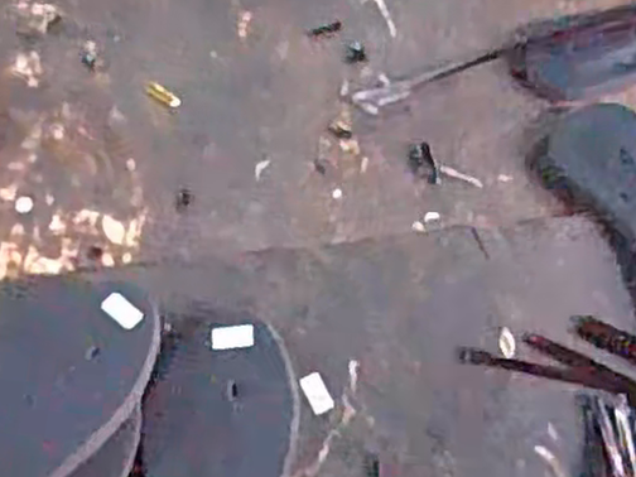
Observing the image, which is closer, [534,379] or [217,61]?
[534,379]

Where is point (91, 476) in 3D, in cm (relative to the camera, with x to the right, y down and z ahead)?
(-12.8, 13.4, 54.0)

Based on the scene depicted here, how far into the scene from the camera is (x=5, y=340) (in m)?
0.592

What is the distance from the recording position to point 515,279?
1.974 ft

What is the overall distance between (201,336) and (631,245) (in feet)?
0.915

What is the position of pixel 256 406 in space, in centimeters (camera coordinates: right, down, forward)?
(-3.7, 10.1, 57.2)

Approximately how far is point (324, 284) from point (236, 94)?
178 mm

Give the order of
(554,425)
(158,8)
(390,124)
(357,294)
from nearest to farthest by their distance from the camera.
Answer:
1. (554,425)
2. (357,294)
3. (390,124)
4. (158,8)

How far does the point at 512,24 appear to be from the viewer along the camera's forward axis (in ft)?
2.329

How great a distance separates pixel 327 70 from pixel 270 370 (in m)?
0.245

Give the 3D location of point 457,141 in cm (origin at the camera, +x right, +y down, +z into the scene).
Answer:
(9.9, -6.8, 66.1)

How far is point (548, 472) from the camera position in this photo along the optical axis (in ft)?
1.773

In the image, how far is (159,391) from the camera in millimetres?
569

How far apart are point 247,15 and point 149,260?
0.223 metres

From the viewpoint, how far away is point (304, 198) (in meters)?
0.657

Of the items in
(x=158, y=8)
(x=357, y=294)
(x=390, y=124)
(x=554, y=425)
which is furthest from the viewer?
(x=158, y=8)

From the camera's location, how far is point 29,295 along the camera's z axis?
0.617 metres

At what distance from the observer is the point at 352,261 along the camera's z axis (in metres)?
0.624

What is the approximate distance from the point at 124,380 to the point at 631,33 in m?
0.441

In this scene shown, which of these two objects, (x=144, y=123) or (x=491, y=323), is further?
(x=144, y=123)

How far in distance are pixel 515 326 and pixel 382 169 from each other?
0.489 feet

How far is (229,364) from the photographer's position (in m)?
0.582
